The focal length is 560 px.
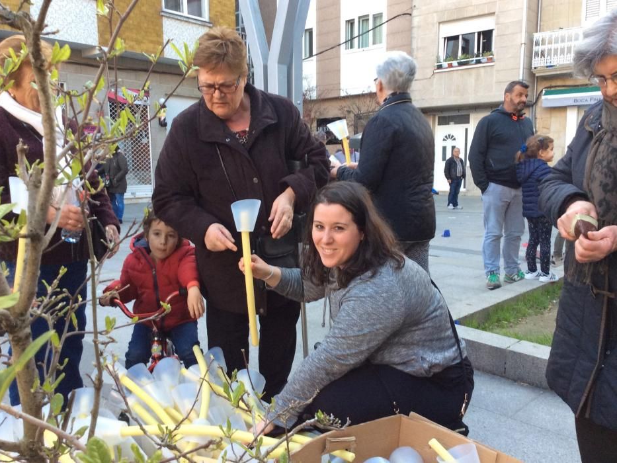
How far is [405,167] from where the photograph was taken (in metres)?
3.04

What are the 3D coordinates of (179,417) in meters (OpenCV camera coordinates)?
(-0.41, 0.59, 1.80)

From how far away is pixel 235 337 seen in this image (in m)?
2.43

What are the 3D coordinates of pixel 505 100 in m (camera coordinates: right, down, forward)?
(1.71, -1.14, 4.89)

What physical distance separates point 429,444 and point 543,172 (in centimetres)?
355

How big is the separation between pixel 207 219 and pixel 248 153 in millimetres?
306

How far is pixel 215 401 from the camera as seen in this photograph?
6.06 ft

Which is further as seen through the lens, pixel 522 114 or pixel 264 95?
pixel 522 114

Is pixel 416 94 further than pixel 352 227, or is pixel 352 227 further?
pixel 416 94

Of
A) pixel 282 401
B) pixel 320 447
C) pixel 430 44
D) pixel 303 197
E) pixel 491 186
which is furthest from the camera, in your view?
pixel 430 44

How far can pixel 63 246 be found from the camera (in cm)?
226

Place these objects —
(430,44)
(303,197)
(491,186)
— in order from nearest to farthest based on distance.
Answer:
(303,197) < (491,186) < (430,44)

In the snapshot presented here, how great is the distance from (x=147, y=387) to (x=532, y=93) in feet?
59.6

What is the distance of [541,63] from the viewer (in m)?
17.2

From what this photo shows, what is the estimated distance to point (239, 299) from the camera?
2.33 m

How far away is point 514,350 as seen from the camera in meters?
3.31

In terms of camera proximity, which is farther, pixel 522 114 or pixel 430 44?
pixel 430 44

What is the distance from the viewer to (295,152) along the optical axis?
7.97ft

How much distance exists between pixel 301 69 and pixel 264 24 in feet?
1.22

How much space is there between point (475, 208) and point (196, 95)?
7.58 metres

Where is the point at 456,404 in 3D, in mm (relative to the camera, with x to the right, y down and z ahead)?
(523, 611, 1987)

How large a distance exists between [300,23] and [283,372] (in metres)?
2.10

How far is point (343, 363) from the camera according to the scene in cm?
191
